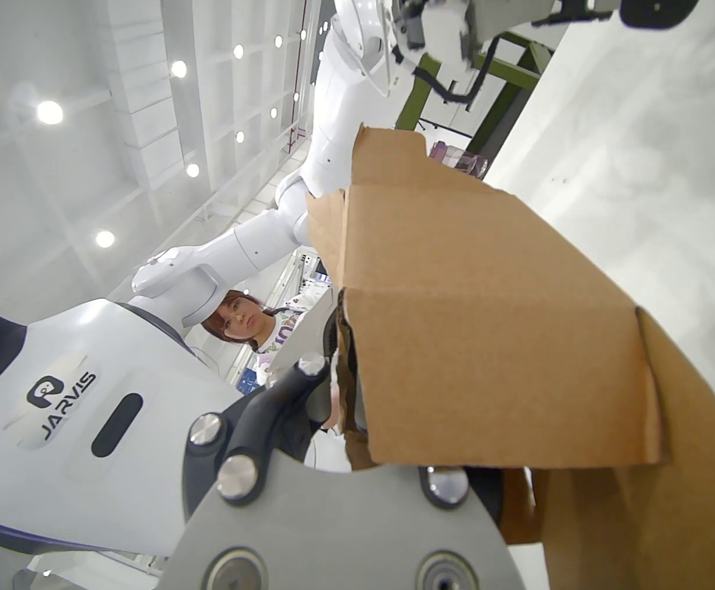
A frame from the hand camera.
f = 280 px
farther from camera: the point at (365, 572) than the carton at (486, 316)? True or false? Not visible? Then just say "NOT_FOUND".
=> false
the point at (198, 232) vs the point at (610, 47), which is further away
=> point at (198, 232)
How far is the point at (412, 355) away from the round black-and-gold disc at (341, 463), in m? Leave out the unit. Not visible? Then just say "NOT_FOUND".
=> NOT_FOUND
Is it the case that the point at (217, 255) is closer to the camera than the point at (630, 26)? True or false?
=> false
